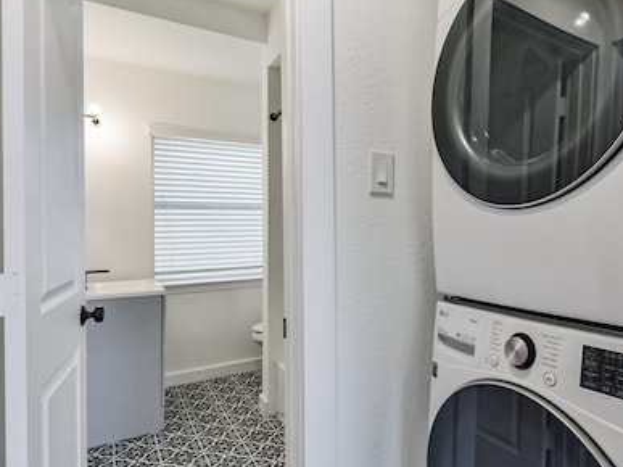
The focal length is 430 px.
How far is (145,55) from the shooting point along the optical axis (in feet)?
10.6

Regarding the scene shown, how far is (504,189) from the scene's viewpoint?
2.48 ft

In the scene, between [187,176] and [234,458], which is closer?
[234,458]

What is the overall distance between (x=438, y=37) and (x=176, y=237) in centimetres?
306

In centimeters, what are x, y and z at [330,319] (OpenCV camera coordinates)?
(6, 21, 108)

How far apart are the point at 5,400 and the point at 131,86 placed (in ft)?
9.72

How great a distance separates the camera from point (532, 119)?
2.36ft

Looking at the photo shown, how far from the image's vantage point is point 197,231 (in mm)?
3764

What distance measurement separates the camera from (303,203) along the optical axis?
107 cm

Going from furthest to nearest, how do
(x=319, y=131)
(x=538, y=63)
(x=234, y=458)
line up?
1. (x=234, y=458)
2. (x=319, y=131)
3. (x=538, y=63)

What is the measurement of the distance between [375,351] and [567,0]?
893mm

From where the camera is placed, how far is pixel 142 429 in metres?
2.69

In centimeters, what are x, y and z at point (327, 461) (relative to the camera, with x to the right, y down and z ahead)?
(5, 56, 108)

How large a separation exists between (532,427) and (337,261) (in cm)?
57

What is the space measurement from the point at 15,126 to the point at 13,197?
0.14 metres

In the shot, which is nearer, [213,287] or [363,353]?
[363,353]

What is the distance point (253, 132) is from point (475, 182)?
127 inches

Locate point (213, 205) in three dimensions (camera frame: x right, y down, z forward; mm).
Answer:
(-789, -244, 3836)

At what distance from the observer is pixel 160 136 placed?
3.56 meters

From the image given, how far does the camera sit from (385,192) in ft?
3.74

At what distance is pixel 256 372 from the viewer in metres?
3.75

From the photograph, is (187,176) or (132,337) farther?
(187,176)

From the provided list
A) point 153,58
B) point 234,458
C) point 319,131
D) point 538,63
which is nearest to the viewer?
point 538,63
